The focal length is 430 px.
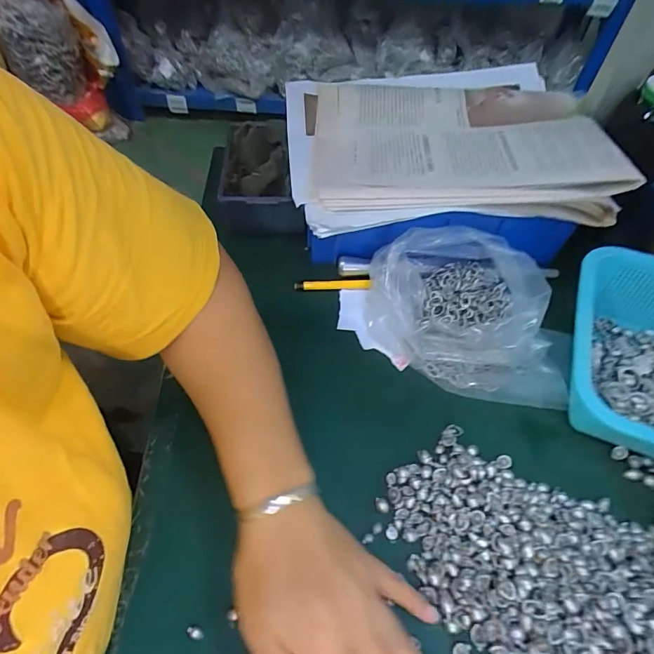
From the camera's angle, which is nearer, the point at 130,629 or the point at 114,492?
the point at 114,492

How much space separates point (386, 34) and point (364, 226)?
1.94 meters

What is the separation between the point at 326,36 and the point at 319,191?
2.41 meters

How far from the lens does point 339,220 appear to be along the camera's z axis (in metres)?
0.38

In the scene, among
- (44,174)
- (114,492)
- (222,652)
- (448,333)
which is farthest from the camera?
(448,333)

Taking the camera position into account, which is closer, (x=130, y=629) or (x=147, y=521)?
(x=130, y=629)

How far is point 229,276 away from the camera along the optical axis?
322 millimetres

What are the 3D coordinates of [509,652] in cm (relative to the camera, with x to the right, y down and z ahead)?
(12.0, 21.4, 28.3)

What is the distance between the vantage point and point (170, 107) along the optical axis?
241.4cm

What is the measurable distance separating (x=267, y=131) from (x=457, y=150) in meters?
0.25

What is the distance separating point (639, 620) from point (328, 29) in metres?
2.68

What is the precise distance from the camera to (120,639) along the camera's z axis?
0.928ft

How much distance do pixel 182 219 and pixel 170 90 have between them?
2584mm

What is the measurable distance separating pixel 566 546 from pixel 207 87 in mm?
2741

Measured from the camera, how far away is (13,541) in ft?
0.58

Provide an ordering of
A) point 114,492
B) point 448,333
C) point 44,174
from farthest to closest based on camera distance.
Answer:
point 448,333
point 114,492
point 44,174

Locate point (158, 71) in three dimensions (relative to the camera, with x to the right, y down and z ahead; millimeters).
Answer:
(-913, -1385, 2337)

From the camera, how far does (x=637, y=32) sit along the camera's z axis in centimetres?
39.2

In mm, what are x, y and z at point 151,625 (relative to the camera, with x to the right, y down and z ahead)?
(-117, 199, 287)

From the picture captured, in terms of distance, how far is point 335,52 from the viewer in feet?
7.68

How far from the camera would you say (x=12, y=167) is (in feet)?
0.55

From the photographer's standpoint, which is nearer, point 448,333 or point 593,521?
point 593,521

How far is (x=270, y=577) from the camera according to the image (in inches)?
9.83
